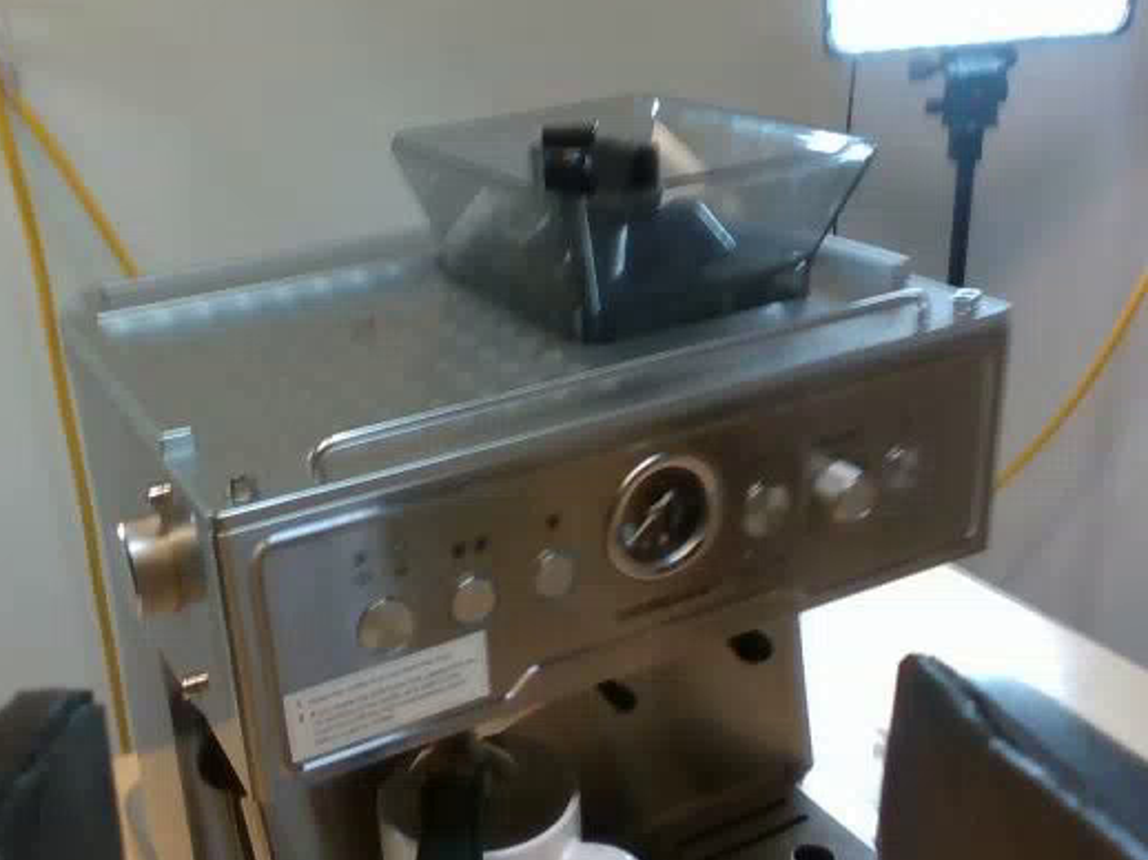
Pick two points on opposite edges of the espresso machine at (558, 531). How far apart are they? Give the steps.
Real span ≈ 32.8 cm
Endpoints: (118, 531), (985, 531)
Span in pixels = 985 - 118 = 867 px
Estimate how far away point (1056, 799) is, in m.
0.090
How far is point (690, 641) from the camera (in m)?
0.477
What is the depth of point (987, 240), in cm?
152.2
